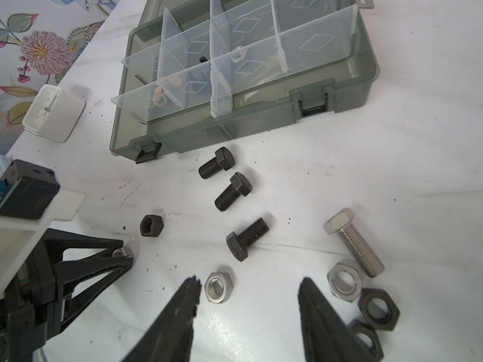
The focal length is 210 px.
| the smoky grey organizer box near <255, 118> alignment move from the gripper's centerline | Right by 1.3 centimetres, up by 3.2 centimetres. |
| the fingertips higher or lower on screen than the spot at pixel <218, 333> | Higher. |
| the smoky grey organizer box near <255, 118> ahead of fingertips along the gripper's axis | 15.3 centimetres. |
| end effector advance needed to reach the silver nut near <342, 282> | 5.5 centimetres. |
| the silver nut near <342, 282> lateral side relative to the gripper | Right. |
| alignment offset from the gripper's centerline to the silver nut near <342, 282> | Right by 8.2 centimetres, down by 7.1 centimetres. |
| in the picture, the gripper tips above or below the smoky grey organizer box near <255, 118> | Below. |
